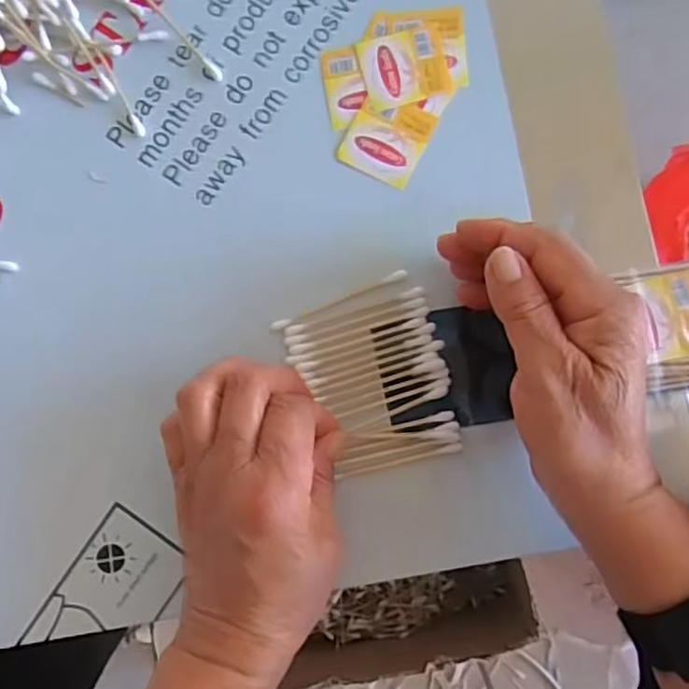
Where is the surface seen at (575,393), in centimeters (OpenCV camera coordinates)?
(8.7, 1.8, 25.1)

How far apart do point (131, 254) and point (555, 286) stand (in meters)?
0.212

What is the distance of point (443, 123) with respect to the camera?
1.126 ft

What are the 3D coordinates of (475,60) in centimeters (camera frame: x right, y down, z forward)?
(6.8, -14.8, 34.6)

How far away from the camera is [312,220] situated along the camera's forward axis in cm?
34.4

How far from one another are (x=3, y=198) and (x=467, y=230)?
0.787ft

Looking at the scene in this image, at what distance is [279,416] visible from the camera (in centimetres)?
28.3

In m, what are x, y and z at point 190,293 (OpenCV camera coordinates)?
(-0.079, -0.026, 0.344)

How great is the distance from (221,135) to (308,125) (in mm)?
46

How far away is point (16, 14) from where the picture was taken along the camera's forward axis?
341 millimetres

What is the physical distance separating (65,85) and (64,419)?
0.174 metres

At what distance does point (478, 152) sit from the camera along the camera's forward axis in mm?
340

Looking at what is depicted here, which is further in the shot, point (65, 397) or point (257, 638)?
point (65, 397)

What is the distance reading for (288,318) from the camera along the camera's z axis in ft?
1.103

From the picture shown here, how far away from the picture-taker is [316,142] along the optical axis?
34.6 cm

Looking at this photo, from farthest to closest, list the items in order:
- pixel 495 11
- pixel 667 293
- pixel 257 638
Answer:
pixel 495 11, pixel 667 293, pixel 257 638

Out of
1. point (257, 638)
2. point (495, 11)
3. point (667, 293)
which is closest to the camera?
point (257, 638)

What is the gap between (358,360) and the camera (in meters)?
0.334

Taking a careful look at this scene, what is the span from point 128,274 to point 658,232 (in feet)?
1.628

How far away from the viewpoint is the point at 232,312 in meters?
0.341

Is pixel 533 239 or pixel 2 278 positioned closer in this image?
pixel 533 239

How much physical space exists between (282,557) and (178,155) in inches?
8.33

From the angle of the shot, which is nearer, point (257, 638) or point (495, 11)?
point (257, 638)
